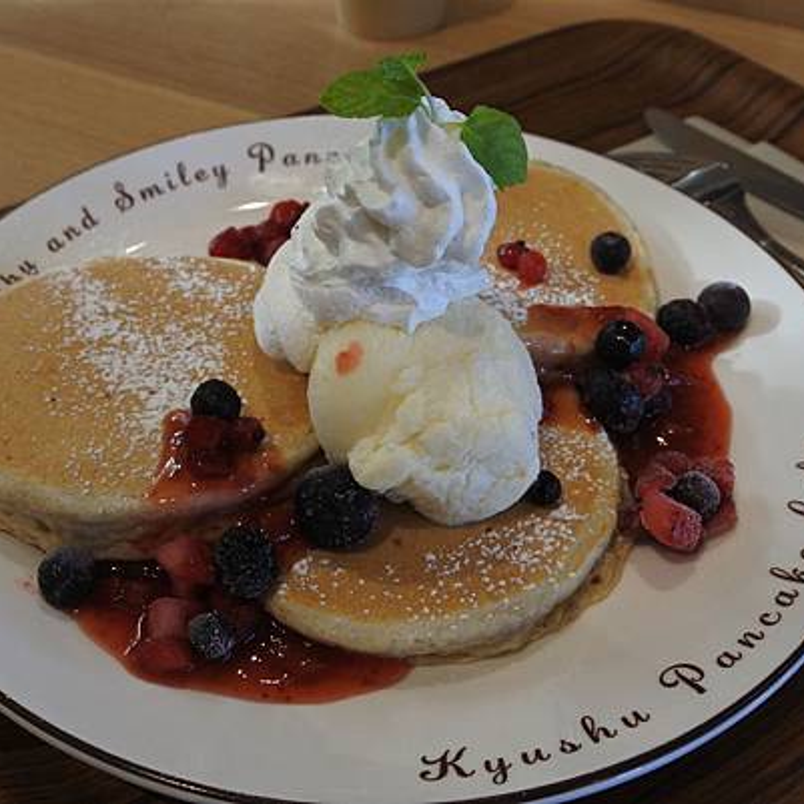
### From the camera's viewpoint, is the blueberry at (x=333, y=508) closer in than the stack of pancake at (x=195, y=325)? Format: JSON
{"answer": true}

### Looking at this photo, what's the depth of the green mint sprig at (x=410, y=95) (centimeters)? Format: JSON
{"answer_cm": 40.0}

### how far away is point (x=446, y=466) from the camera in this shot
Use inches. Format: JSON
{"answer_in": 15.9}

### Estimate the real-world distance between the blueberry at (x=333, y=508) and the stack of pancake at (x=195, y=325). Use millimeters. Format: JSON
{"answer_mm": 85}

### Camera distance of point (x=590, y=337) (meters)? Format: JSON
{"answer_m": 0.462}

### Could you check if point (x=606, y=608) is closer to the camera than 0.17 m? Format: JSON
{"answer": false}

